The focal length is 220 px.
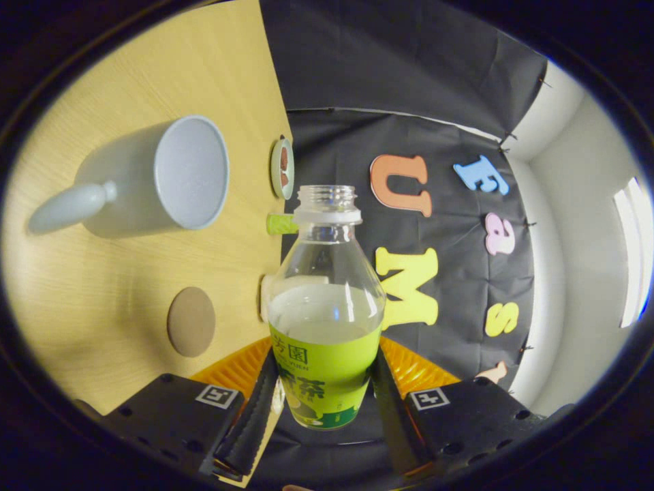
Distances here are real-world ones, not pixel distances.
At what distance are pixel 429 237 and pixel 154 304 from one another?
2.855 ft

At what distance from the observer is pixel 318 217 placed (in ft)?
0.325

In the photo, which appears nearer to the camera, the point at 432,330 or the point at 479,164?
the point at 432,330

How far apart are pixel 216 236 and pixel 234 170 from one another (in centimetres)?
16.6

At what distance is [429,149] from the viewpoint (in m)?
0.882

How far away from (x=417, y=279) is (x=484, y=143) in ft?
3.637

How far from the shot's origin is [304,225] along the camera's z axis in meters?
0.104

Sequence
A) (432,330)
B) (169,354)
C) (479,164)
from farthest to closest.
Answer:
(479,164) > (432,330) > (169,354)

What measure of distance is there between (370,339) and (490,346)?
1.098 metres

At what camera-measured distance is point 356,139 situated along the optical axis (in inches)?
33.54

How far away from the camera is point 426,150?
879mm

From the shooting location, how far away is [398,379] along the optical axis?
0.081m

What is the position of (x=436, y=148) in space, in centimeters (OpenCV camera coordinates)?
(54.0, -55.7, 88.8)

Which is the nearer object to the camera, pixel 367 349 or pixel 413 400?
pixel 413 400

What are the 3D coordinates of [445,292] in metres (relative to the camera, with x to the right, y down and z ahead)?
(0.472, 0.213, 0.761)

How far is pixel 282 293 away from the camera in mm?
100

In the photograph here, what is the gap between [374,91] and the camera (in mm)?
748

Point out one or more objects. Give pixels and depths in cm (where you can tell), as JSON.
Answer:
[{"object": "bottle", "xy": [325, 307], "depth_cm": 9.3}, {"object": "white cup", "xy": [159, 177]}, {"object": "wooden table", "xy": [111, 299]}, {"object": "round brown coaster", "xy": [191, 322], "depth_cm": 26.1}, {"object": "small white dish", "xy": [283, 168]}]
